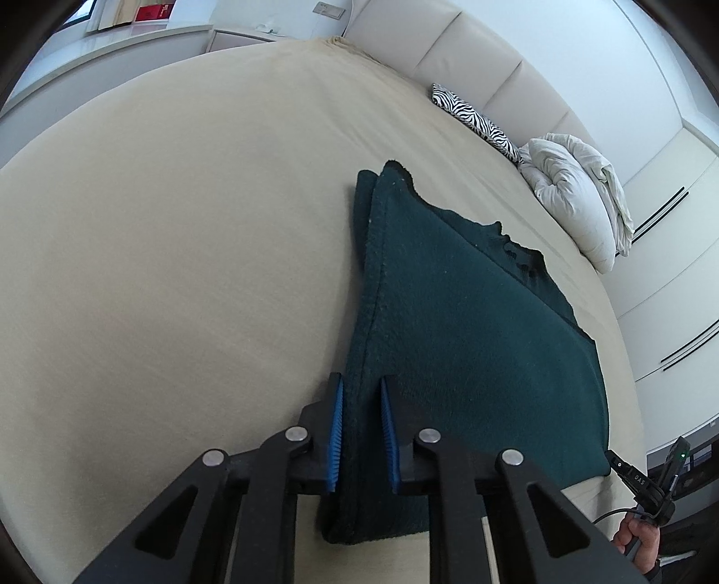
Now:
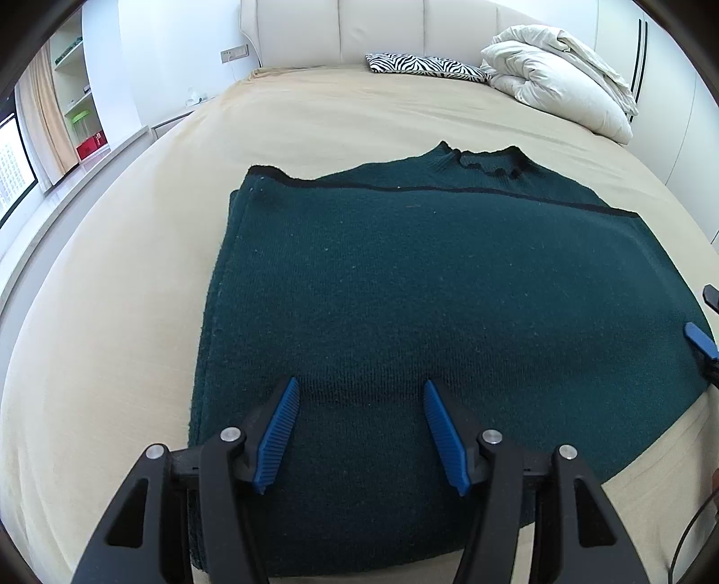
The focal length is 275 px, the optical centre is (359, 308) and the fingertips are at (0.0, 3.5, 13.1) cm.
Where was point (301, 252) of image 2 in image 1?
[430, 268]
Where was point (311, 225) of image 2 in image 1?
[431, 244]
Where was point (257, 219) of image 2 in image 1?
[396, 214]
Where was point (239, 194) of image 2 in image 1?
[381, 180]
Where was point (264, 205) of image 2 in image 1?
[399, 204]
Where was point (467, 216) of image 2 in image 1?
[513, 295]
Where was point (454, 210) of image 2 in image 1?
[506, 287]
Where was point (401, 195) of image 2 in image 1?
[481, 255]
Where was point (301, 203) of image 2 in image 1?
[423, 219]
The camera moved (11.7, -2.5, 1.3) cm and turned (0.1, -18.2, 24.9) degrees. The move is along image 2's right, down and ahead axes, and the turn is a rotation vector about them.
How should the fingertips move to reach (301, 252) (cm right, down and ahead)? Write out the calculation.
Match in image 1: (430, 268)
Lens distortion: small
Corrected for the turn = (430, 268) rotated by (-0.1, 18.2, -24.9) degrees = (504, 213)
Parallax in x = 504 − 301 = 203 px
Pixels from centre = 504 − 359 = 145 px
Depth = (focal length × move right − pixels from centre × move ahead) / parallax = (275 × 11.7 − 145 × 1.3) / 203 = (3217.5 − 188.5) / 203 = 3029 / 203 = 14.9 cm
Right of the camera ≈ -3.2 cm
Down from the camera ≈ -3.2 cm
From the fingertips = (right, down, depth) − fingertips = (-3.2, -3.2, 14.9) − (0.0, 3.5, 13.1) = (-3.2, -6.7, 1.8) cm
Between the fingers? no
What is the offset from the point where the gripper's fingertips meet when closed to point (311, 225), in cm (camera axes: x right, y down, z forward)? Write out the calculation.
Match in image 1: (431, 244)
Lens distortion: small
Corrected for the turn = (431, 244) rotated by (-0.1, 18.2, -24.9) degrees = (493, 189)
Parallax in x = 493 − 311 = 182 px
Pixels from centre = 493 − 359 = 134 px
Depth = (focal length × move right − pixels from centre × move ahead) / parallax = (275 × 11.7 − 134 × 1.3) / 182 = (3217.5 − 174.2) / 182 = 3043.3 / 182 = 16.7 cm
Right of the camera ≈ -3.1 cm
Down from the camera ≈ -5.3 cm
From the fingertips = (right, down, depth) − fingertips = (-3.1, -5.3, 16.7) − (0.0, 3.5, 13.1) = (-3.1, -8.8, 3.6) cm
Between the fingers? no
